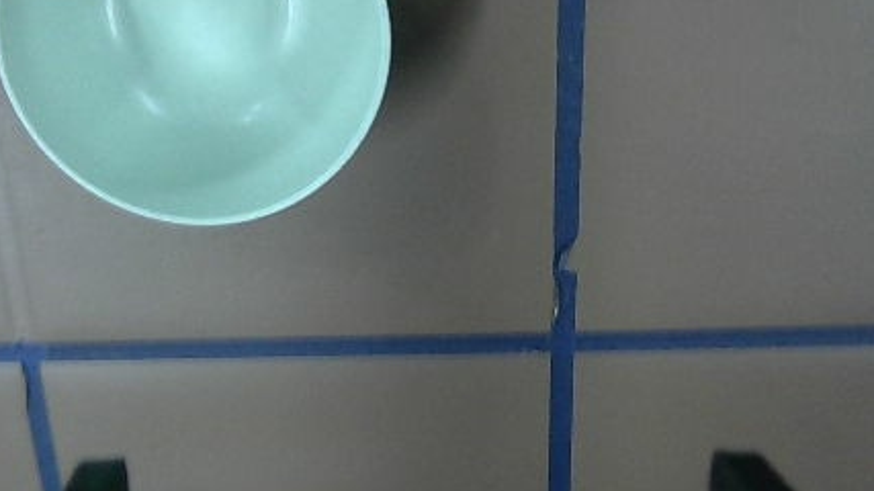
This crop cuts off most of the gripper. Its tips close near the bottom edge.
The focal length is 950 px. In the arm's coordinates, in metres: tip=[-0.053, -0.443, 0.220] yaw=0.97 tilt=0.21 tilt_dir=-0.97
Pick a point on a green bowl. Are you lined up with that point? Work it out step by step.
Green bowl: pixel (191, 15)
Where the gripper would land: (418, 120)
Gap right in the image ~ -0.087 m
Gap up in the image ~ 0.044 m
Image right, in the arm's axes = (cos(yaw), sin(yaw)) = (cos(0.97), sin(0.97)) = (0.565, 0.825)
Image up, in the arm's axes = (-sin(yaw), cos(yaw)) = (-0.825, 0.565)
Move = gap right * image right + gap up * image up = -0.087 * (0.565, 0.825) + 0.044 * (-0.825, 0.565) = (-0.085, -0.047) m
Target = tip + move = (-0.053, -0.443) + (-0.085, -0.047) = (-0.138, -0.490) m
Length of the move = sqrt((-0.085)**2 + (-0.047)**2) = 0.097 m
Lined up (within 0.02 m)? 0.097 >= 0.02, so no
